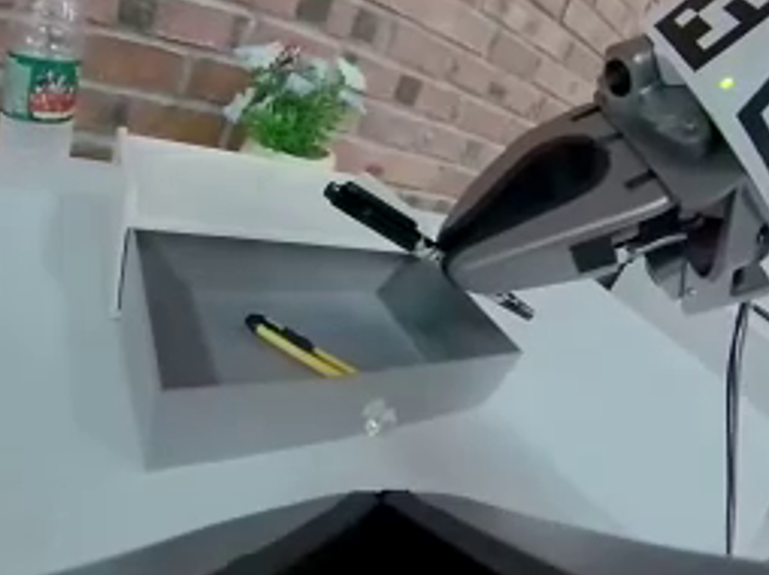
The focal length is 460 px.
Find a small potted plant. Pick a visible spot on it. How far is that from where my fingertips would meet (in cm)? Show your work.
Where the fingertips would meet: at (401, 468), depth ≈ 11.0 cm
Small potted plant: at (295, 104), depth ≈ 44.1 cm
Ahead = object depth − fingertip depth = 44.1 − 11.0 = 33.1 cm
Right of the fingertips ≈ -8.3 cm
Down from the fingertips ≈ -20.8 cm
Distance = √(ahead² + right² + down²) = √(33.1² + (-8.3)² + (-20.8)²) = 40.0 cm
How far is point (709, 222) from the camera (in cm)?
16.8
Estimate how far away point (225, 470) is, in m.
0.207
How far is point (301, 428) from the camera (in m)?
0.225
